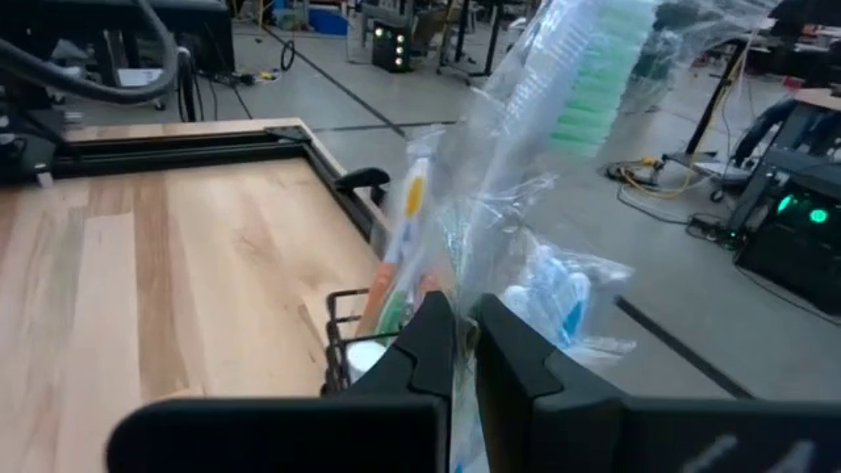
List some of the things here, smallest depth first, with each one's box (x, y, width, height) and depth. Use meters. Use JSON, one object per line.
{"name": "white cylindrical container", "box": [347, 340, 39, 44], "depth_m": 0.222}
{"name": "black computer tower", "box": [736, 184, 105, 131], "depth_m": 2.111}
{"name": "black computer tower", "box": [372, 21, 39, 53], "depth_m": 4.679}
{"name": "blue plastic bin", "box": [309, 8, 39, 27], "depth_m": 5.691}

